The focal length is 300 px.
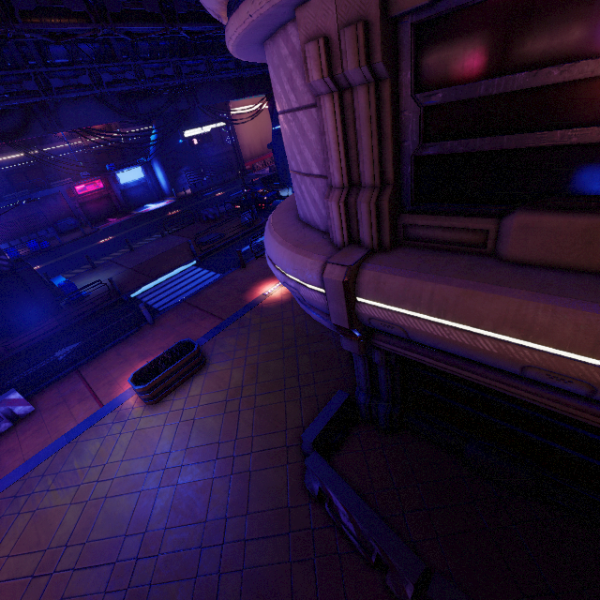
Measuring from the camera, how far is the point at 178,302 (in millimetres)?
14695

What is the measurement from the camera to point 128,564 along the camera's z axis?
5883mm

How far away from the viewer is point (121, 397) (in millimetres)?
9836

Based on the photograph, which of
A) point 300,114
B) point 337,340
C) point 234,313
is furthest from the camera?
point 234,313

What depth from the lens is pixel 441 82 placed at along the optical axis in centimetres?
343

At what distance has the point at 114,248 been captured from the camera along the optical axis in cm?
2570

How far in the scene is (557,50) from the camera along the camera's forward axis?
2.75 m

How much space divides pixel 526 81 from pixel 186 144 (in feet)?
154

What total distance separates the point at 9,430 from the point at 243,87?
28774mm

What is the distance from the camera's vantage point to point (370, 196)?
4.14m

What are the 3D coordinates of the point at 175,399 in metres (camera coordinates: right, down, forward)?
(-3.85, 3.10, 9.30)

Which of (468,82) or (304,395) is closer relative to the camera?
(468,82)

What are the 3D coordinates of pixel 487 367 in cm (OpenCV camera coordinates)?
(255, 93, 409)

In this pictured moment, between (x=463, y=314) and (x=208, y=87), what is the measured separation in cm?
2872

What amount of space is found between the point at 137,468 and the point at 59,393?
5529mm

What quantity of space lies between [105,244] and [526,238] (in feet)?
105

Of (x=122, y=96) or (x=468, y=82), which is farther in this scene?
(x=122, y=96)

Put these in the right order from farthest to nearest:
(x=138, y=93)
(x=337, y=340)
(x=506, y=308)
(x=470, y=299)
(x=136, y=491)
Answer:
(x=138, y=93) > (x=337, y=340) > (x=136, y=491) > (x=470, y=299) > (x=506, y=308)

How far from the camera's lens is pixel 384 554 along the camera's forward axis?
15.3ft

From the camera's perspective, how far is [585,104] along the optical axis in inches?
111

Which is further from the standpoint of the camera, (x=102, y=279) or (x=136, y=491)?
(x=102, y=279)

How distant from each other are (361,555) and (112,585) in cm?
470

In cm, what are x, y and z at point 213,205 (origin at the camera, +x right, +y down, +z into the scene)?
(-925, -1005, 3198)
